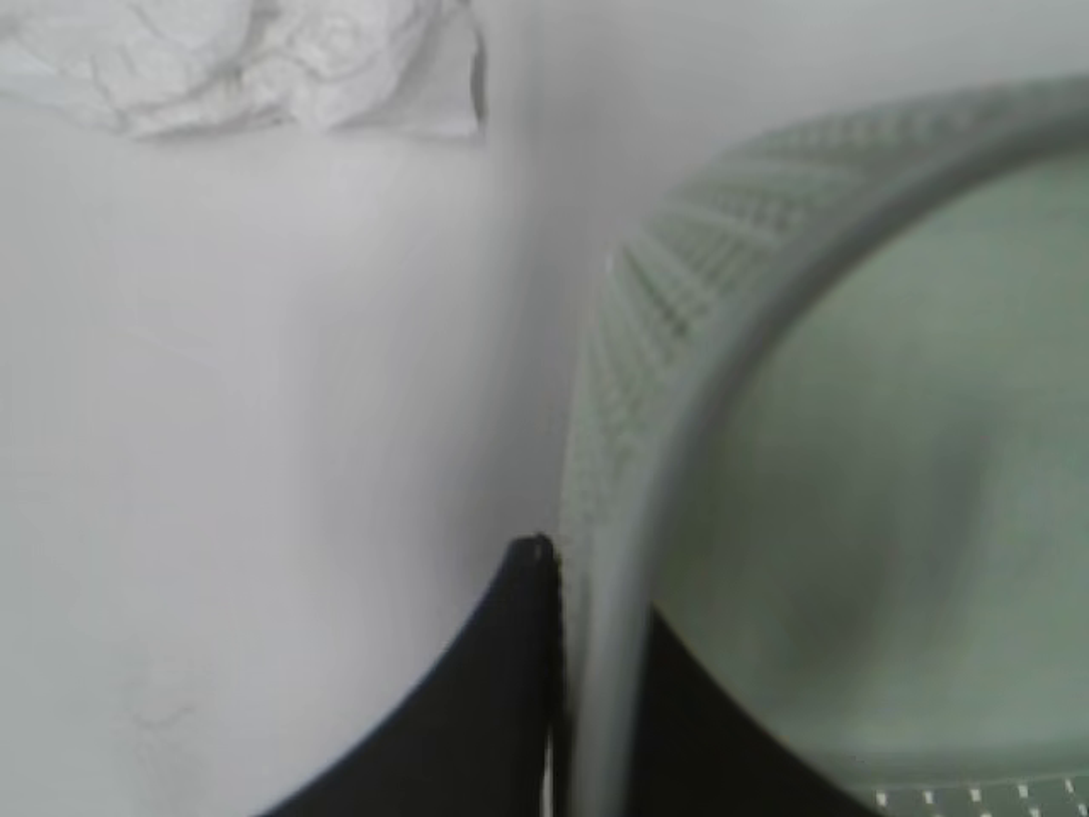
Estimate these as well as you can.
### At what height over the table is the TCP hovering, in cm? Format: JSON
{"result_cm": 10.0}

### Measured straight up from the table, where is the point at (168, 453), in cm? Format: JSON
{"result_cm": 0.0}

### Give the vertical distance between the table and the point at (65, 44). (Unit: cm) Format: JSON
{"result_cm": 1.9}

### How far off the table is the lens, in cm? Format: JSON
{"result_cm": 20.0}

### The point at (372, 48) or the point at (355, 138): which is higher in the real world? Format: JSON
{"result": "point at (372, 48)"}

